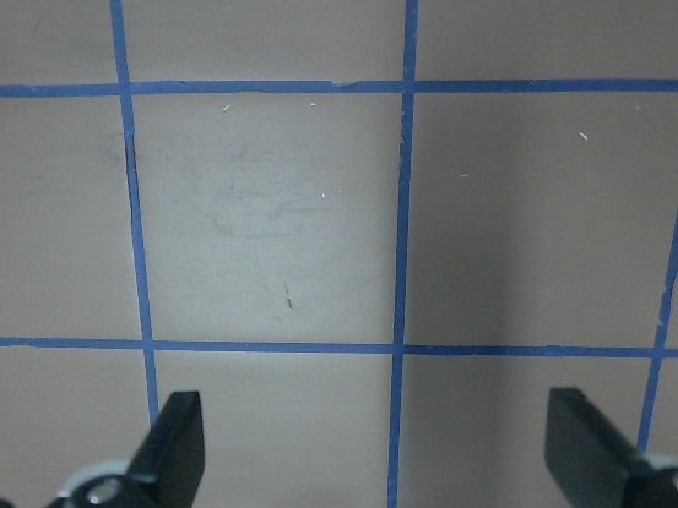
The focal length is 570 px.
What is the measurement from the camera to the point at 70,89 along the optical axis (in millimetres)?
488

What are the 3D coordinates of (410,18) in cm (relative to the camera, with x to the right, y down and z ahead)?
(5.7, -18.9, 46.4)

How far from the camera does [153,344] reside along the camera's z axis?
54.9 cm

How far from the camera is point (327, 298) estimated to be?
1.739 feet

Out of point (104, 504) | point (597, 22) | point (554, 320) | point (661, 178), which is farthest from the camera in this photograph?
point (554, 320)

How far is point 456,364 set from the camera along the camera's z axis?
543 millimetres

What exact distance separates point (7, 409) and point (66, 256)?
183mm

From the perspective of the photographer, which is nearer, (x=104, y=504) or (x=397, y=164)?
(x=104, y=504)

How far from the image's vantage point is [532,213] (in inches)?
19.77

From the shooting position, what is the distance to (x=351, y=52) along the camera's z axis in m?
0.472

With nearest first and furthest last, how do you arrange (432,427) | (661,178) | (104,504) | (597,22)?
(104,504), (597,22), (661,178), (432,427)

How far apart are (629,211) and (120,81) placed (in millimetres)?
450

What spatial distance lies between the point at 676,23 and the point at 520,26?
12.2 cm

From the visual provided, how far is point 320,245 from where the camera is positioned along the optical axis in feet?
1.695

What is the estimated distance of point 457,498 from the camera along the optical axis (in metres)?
0.583

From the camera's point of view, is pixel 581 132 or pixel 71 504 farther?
pixel 581 132

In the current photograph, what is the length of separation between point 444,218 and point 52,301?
0.375 meters

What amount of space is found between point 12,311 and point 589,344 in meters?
0.545

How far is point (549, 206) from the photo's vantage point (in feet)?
1.640

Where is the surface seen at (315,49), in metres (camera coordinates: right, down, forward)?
(-0.019, -0.168, 0.472)

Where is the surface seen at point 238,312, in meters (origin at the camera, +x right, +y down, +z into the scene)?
(-0.094, 0.055, 0.537)

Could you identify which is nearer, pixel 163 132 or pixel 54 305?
pixel 163 132

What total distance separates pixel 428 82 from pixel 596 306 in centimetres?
25.3
